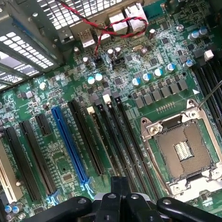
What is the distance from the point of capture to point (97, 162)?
201 mm

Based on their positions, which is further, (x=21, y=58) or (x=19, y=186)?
(x=19, y=186)

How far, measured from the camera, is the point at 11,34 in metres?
0.118

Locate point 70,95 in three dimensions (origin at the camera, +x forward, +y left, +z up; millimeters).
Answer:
(212, 48, 18)

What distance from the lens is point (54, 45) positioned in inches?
7.35

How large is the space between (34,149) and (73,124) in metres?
0.052

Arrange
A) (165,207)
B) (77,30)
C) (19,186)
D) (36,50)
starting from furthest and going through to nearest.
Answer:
(19,186), (77,30), (36,50), (165,207)

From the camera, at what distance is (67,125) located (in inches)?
8.32

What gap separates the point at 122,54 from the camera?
0.692ft

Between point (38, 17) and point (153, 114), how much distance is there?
5.86 inches

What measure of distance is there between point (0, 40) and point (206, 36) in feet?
0.679

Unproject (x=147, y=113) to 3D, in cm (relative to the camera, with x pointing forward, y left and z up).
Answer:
(21.0, -4.1, -0.3)

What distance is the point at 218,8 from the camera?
20.0 centimetres

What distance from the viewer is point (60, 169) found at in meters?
0.211

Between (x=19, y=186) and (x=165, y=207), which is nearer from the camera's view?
(x=165, y=207)

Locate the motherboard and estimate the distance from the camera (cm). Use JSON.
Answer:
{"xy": [49, 99], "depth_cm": 21.2}

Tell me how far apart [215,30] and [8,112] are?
25.8cm

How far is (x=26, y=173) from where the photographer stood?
20.3cm
